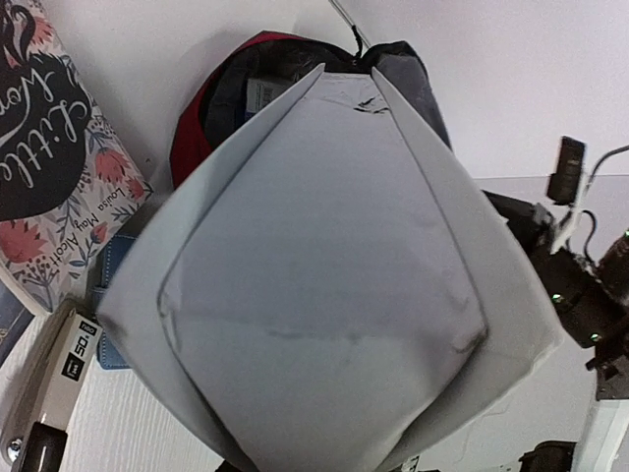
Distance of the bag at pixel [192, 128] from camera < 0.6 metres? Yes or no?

Yes

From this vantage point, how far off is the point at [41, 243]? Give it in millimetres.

Approximately 148 millimetres

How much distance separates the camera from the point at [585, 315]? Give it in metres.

Approximately 0.220 metres

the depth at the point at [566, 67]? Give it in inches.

Approximately 17.0 inches

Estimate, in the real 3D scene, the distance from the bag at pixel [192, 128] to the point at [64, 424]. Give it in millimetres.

Approximately 246 millimetres

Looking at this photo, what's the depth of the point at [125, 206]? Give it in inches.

Approximately 8.4 inches

